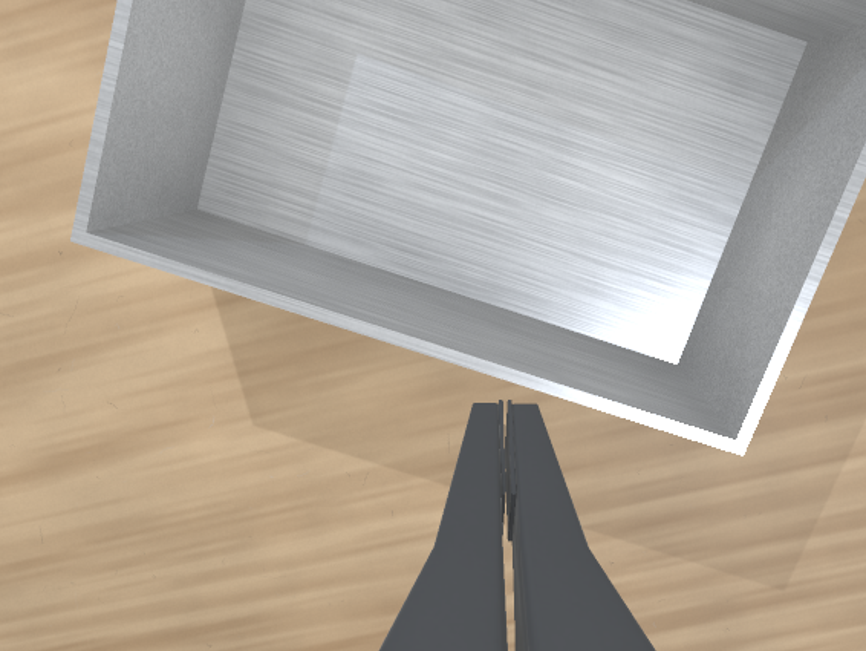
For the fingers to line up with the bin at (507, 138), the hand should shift 0.004 m right.
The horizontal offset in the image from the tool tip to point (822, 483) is 0.116 m right.
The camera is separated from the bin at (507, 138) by 0.213 m.
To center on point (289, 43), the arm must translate left.
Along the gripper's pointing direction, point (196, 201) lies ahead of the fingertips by 0.122 m.
